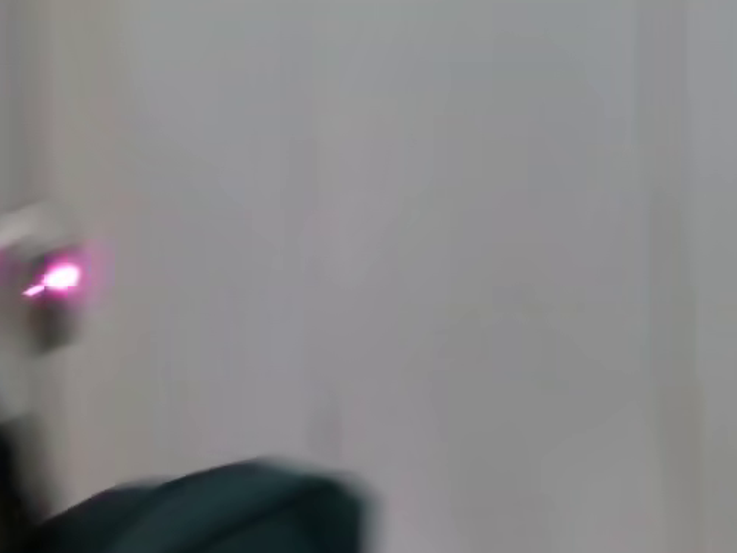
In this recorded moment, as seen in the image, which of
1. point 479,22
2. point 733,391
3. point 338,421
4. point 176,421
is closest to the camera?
point 733,391

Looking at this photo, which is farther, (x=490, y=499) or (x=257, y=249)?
(x=257, y=249)

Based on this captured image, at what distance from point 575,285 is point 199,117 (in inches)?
21.39

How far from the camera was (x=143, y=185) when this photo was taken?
1.108 metres

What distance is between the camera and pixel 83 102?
4.014ft

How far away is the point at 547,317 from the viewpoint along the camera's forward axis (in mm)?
598

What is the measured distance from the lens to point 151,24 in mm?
1073

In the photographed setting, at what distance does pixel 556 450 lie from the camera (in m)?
0.602

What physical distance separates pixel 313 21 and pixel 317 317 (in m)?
0.265

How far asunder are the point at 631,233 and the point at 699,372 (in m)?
0.092

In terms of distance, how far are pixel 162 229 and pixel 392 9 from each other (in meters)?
0.482

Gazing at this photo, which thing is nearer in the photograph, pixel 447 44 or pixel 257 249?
pixel 447 44

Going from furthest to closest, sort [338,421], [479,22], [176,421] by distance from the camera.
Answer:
[176,421] → [338,421] → [479,22]

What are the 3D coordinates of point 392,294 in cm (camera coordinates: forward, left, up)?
(72.6, -2.0, -1.4)

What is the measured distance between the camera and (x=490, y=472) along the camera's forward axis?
2.145 ft

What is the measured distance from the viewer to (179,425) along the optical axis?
3.517 feet

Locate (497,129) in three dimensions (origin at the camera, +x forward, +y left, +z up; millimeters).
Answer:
(622, -91, 104)

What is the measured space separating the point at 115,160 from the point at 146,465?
1.271ft

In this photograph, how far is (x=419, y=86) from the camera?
684 millimetres

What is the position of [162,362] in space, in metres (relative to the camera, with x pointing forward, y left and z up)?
(1.097, 0.248, -0.103)

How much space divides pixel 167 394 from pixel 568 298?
64.5 centimetres

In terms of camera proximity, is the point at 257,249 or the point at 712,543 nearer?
the point at 712,543

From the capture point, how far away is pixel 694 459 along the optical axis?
526mm
